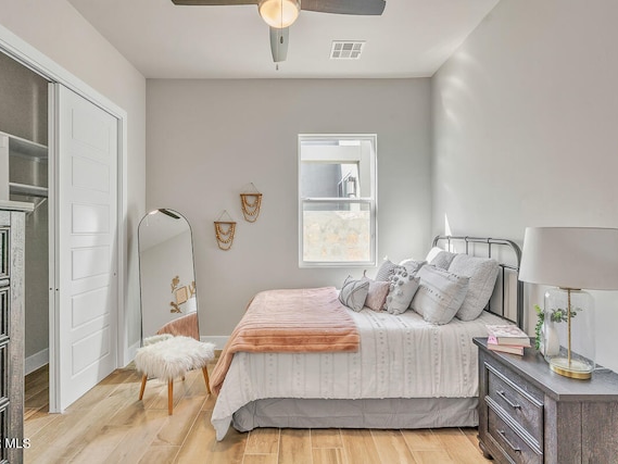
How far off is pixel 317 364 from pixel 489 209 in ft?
5.69

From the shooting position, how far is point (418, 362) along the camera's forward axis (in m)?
2.37

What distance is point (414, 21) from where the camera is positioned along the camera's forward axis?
2898 millimetres

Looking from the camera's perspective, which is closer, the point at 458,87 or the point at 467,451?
the point at 467,451

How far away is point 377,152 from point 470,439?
9.03ft

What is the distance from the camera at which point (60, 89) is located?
2.54m

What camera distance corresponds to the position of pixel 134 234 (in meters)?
3.66

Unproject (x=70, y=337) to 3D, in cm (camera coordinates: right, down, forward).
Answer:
(-175, 77, 269)

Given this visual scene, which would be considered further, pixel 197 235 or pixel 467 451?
pixel 197 235

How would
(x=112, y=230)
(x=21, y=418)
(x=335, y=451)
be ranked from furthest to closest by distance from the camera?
(x=112, y=230) → (x=335, y=451) → (x=21, y=418)

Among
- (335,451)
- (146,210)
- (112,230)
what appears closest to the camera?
(335,451)

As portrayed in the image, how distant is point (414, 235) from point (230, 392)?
2613 millimetres

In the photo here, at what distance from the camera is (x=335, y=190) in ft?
13.5

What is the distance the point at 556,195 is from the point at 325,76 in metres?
2.61

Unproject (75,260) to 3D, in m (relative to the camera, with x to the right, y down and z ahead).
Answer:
(-1.76, 0.21, 2.76)

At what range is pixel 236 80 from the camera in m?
3.97

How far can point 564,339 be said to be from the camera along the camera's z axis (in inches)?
78.5

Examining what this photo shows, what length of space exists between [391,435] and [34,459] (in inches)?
82.7

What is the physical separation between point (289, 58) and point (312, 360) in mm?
2687

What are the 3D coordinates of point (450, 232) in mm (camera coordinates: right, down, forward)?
(1348, 0, 3590)

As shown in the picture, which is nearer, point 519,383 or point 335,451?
point 519,383

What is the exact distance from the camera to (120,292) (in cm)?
337

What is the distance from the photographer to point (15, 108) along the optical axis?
315 centimetres
